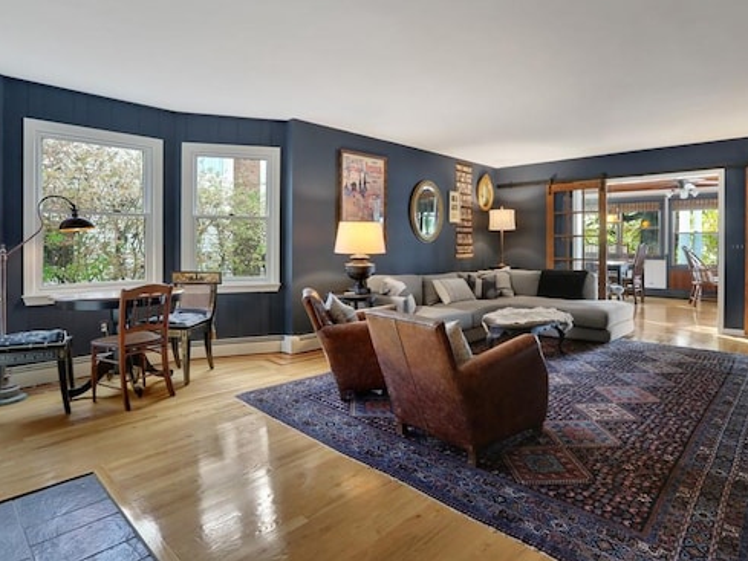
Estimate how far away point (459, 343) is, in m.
2.346
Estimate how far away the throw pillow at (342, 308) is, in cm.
340.2
